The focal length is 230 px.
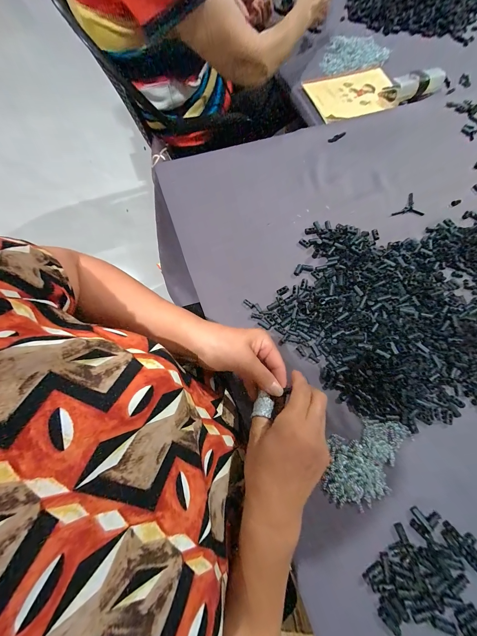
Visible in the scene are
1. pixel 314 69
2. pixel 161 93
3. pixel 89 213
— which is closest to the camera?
pixel 161 93

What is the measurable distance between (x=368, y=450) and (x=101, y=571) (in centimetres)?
31.0

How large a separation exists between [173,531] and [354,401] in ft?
0.871

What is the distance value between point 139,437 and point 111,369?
58 mm

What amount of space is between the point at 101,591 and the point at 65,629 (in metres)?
0.020

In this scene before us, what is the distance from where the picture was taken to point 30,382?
150mm

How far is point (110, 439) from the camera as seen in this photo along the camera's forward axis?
0.171 m

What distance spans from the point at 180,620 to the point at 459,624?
0.348 m

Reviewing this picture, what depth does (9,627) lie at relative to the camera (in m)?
0.107

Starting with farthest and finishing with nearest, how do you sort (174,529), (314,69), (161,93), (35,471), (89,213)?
(89,213), (314,69), (161,93), (174,529), (35,471)

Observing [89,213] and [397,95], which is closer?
[397,95]

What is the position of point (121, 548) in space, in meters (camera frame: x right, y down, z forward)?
(-0.076, 0.151, 0.153)

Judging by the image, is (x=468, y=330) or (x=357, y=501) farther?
(x=468, y=330)

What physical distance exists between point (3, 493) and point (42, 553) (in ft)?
0.124

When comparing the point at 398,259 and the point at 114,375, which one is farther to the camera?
the point at 398,259

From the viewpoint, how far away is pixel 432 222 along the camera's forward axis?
437 mm

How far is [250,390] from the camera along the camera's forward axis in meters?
0.315

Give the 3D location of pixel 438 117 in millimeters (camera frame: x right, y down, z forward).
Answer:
(457, -459, 536)

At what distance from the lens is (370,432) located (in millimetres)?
322

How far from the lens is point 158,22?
1.391ft

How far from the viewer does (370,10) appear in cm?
69.4

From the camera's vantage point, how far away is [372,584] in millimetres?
275

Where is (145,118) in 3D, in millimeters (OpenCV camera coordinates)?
(-230, -496, 582)
